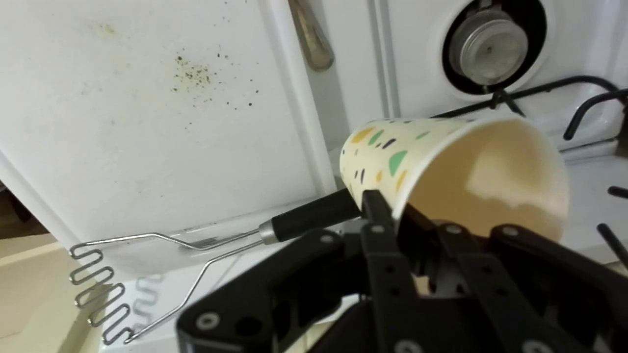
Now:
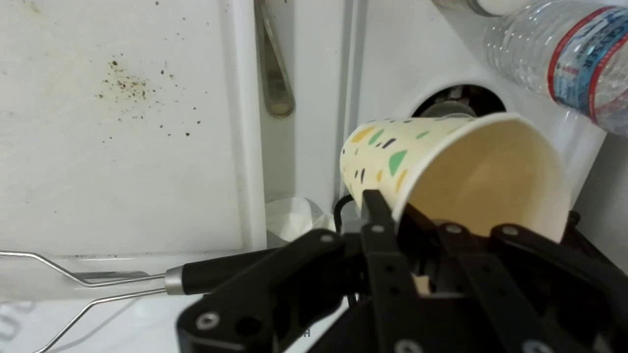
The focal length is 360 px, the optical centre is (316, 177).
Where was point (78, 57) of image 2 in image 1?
[151, 61]
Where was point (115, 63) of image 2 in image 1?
[179, 58]
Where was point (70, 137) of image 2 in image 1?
[160, 130]
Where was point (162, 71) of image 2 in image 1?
[218, 55]
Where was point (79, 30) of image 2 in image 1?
[147, 38]
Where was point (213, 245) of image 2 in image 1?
[291, 197]
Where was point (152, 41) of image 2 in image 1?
[205, 31]
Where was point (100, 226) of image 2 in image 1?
[199, 200]
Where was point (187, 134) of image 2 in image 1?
[250, 104]
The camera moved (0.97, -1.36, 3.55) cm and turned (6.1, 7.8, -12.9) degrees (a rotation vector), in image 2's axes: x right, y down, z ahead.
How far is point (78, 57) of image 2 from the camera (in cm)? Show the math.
In image 1: (151, 61)
Lens distortion: small
With the camera's turn undone = (151, 61) rotated by (-6.1, -7.8, 12.9) degrees = (123, 55)
Shift in x = 123 - 78 = 45 px
Pixels from centre = 123 - 316 = -193 px
Depth = (focal length * move right - pixels from centre * move ahead) / shift = (360 * 0.97 - (-193) * 3.55) / 45 = (349.2 - (-685.15)) / 45 = 1034.35 / 45 = 23.0 cm
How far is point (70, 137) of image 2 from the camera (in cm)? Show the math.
In image 1: (160, 130)
Lens distortion: small
With the camera's turn undone = (160, 130) rotated by (-6.1, -7.8, 12.9) degrees = (112, 125)
Shift in x = 112 - 70 = 42 px
Pixels from centre = 112 - 316 = -204 px
Depth = (focal length * move right - pixels from centre * move ahead) / shift = (360 * 0.97 - (-204) * 3.55) / 42 = (349.2 - (-724.2)) / 42 = 1073.4 / 42 = 25.6 cm
